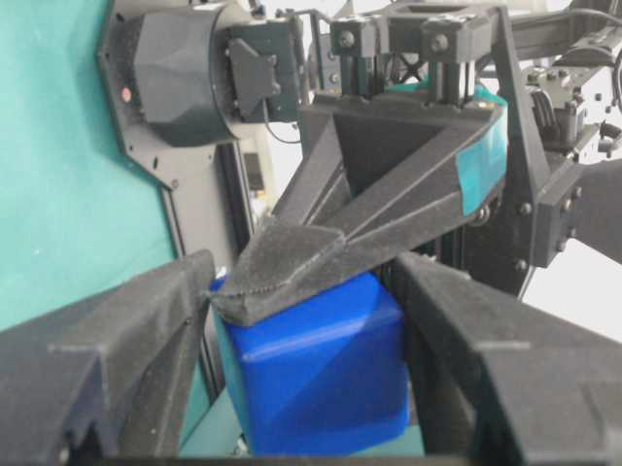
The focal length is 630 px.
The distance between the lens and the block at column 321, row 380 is 14.0cm.
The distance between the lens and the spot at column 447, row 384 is 12.3cm.
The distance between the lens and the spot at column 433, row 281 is 12.5cm.
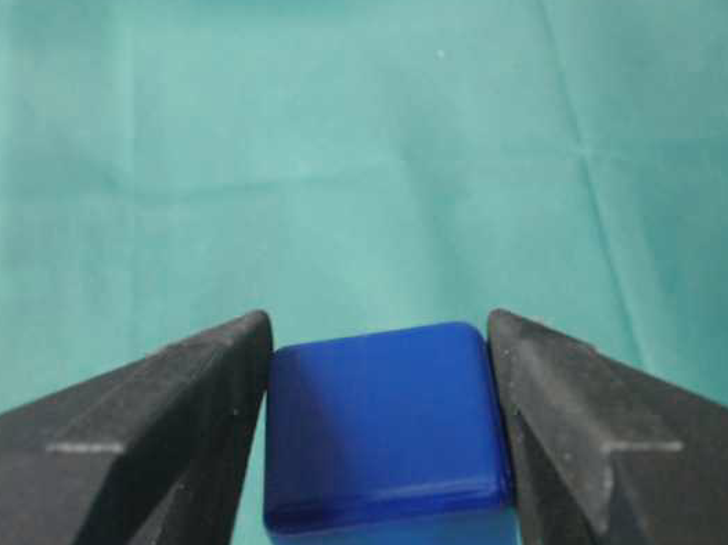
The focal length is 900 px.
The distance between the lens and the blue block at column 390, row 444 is 12.9cm.
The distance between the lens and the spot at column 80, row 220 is 44.1cm.
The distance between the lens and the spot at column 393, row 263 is 43.4cm.
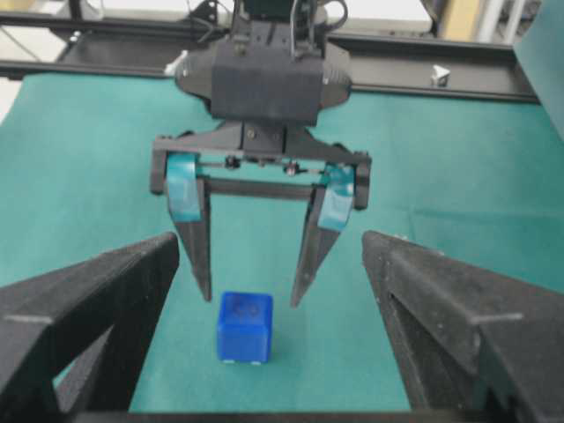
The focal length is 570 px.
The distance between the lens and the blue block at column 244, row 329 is 40.7cm.
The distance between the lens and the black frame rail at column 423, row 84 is 77.6cm.
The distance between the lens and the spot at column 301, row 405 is 41.7cm.
